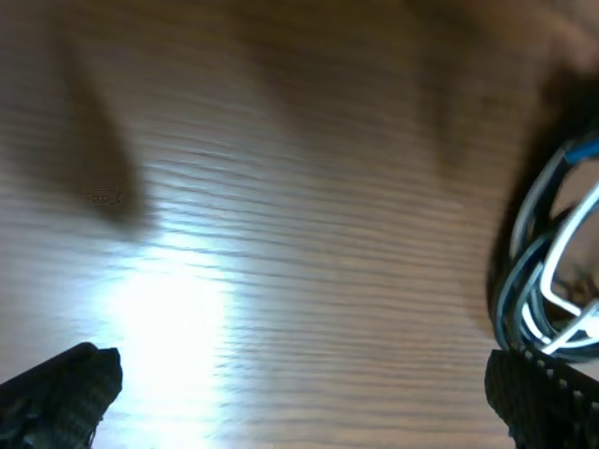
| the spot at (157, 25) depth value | 101 millimetres. |
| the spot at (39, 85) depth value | 100 millimetres. |
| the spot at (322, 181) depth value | 127 millimetres. |
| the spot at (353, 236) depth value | 137 millimetres. |
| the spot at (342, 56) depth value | 113 millimetres. |
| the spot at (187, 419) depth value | 154 millimetres. |
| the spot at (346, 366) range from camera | 160 millimetres. |
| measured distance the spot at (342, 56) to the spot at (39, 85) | 78 millimetres. |
